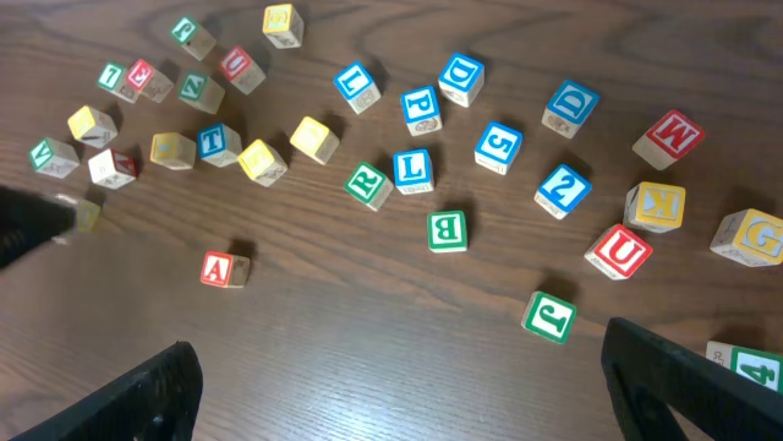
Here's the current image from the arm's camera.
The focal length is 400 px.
Operator: Cutting a strip off one side of this photo to lose the block located at (749, 234) but keep the cube located at (564, 189), which side should I cut, left or right?
a. right b. left
Robot: a
Operator: If this photo were mirrored left-to-right, would the block located at (749, 234) appear on the left or right of the cube located at (564, 189)?
a. right b. left
Robot: b
